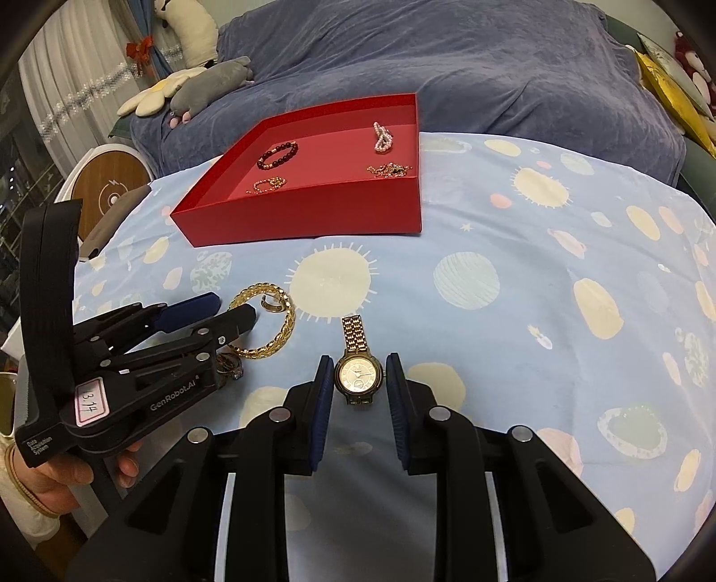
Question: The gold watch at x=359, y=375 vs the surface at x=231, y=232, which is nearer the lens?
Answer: the gold watch at x=359, y=375

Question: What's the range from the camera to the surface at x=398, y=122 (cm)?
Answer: 33.5 centimetres

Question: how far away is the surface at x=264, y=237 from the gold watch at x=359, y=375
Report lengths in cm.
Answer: 16.5 centimetres

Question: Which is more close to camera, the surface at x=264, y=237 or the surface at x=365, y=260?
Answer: the surface at x=365, y=260

